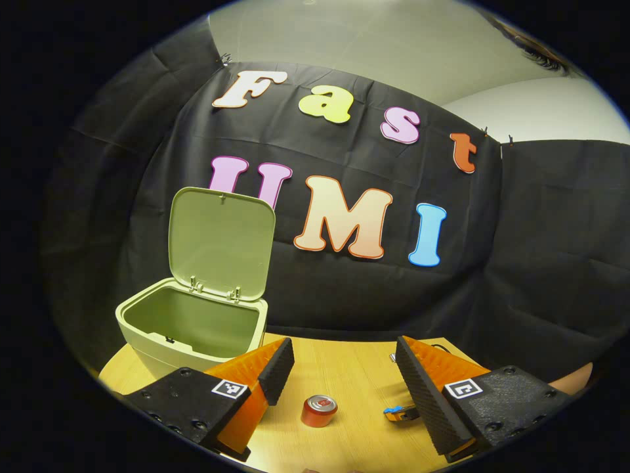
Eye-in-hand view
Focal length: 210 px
sensor-to-pixel (420, 95) distance	1.531 m
sensor-to-pixel (244, 203) distance	0.302 m
sensor-to-pixel (189, 242) distance	0.309 m
sensor-to-pixel (213, 299) distance	0.329 m
